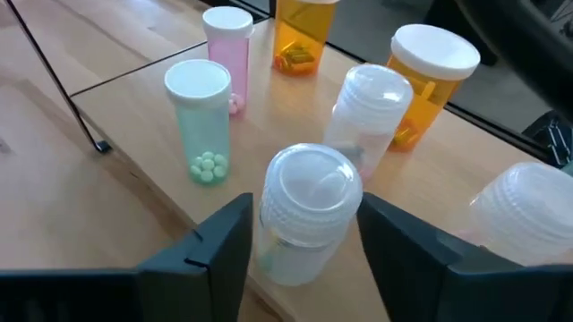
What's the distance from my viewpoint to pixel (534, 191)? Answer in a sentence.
From where the picture was taken, pixel (534, 191) is about 107 mm away.

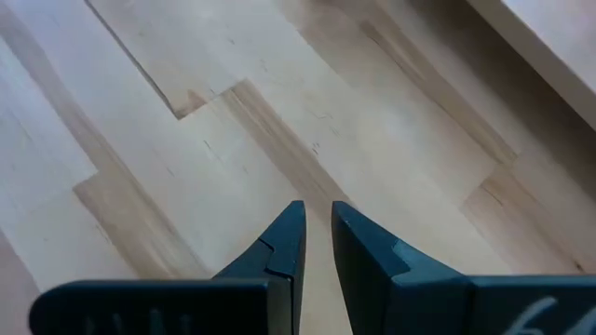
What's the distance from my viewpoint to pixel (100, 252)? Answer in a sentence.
From where the picture was taken, pixel (100, 252) is about 135 mm away.

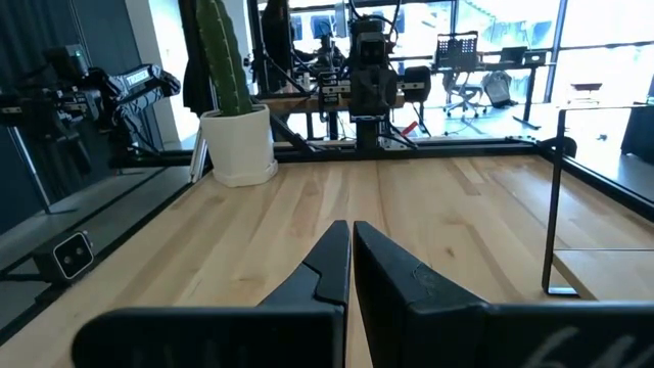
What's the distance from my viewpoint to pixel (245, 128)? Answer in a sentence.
From where the picture was taken, pixel (245, 128) is about 616 mm away.

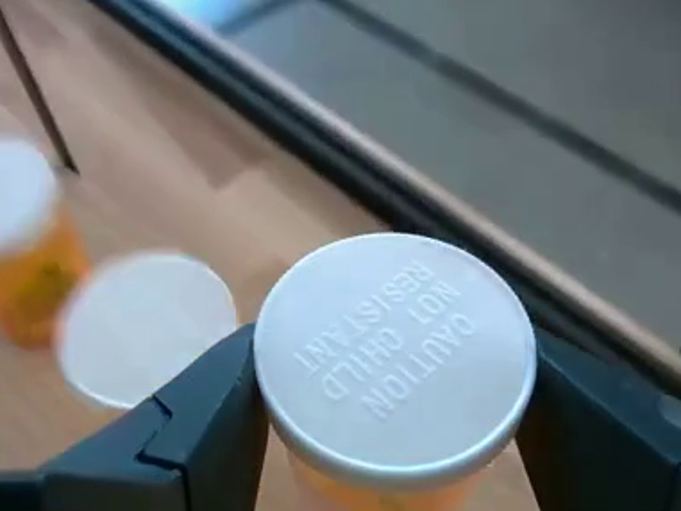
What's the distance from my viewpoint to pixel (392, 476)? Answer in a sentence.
From where the picture was taken, pixel (392, 476) is about 81 mm away.

